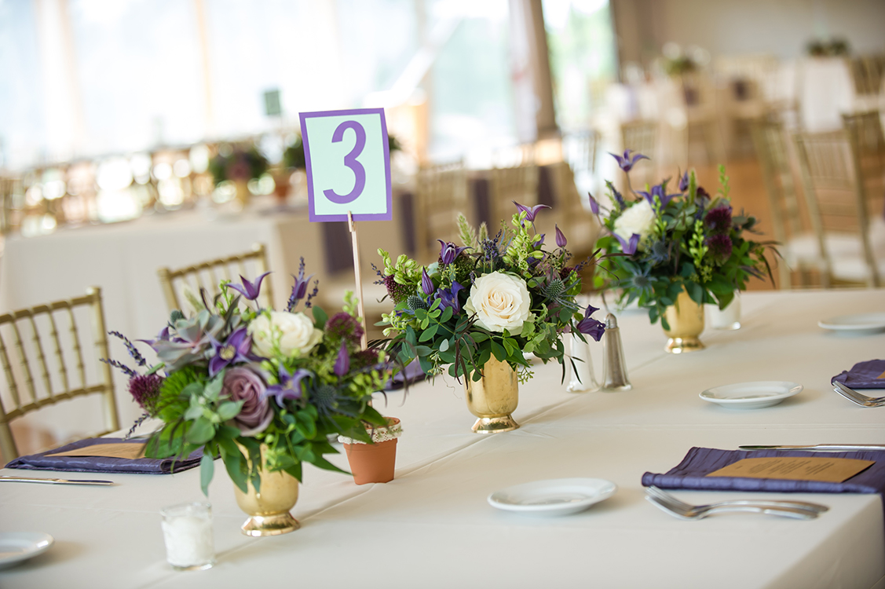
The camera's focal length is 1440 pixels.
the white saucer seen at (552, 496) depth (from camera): 158 centimeters
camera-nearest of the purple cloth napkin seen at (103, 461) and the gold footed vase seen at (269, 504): The gold footed vase
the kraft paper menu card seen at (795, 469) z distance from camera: 156 centimeters
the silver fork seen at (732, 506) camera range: 148 centimeters
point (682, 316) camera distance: 227 centimeters
